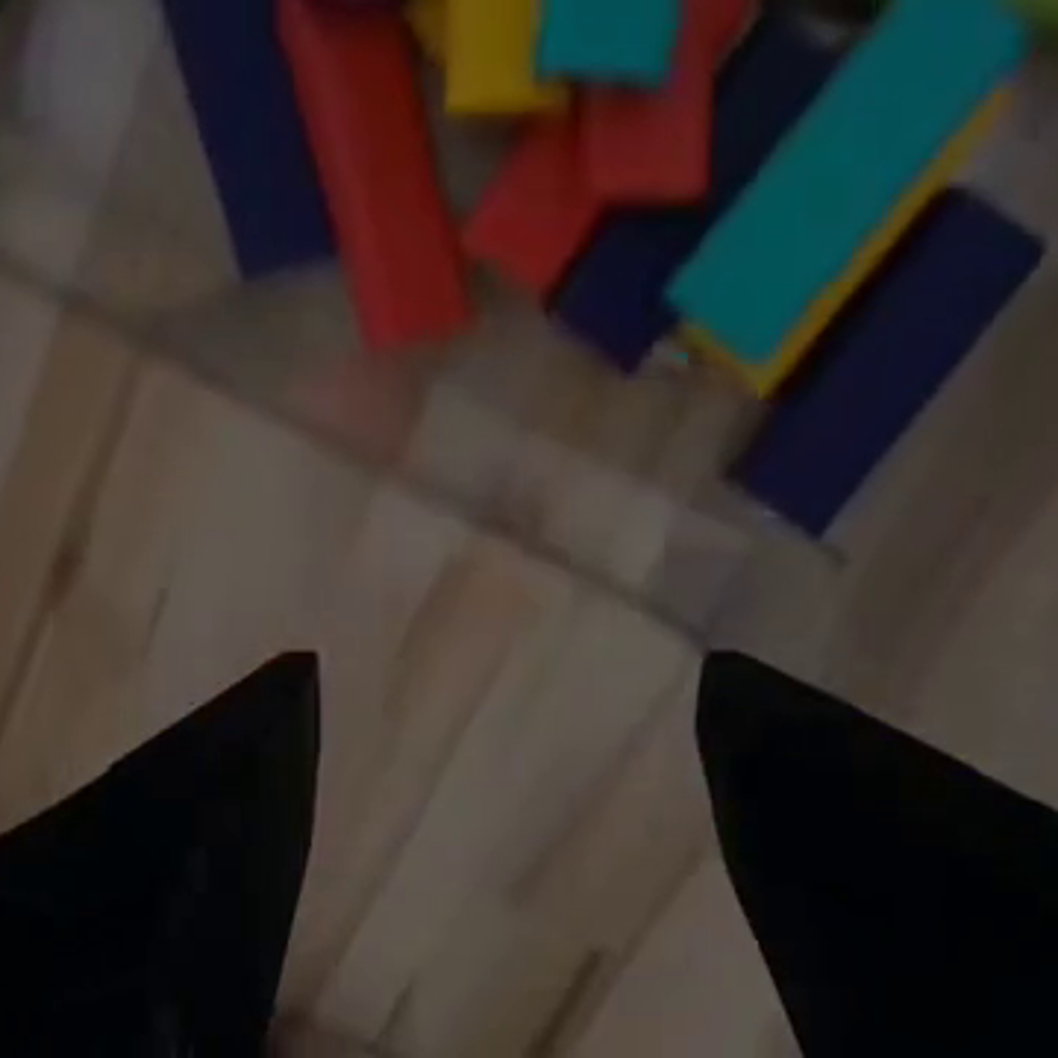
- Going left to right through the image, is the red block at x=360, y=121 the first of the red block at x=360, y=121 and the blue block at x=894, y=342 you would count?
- Yes
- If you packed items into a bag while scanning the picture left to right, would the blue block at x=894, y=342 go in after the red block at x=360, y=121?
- Yes
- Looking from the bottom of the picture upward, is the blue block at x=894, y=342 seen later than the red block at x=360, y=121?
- No
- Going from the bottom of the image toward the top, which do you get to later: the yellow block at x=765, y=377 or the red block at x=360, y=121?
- The red block
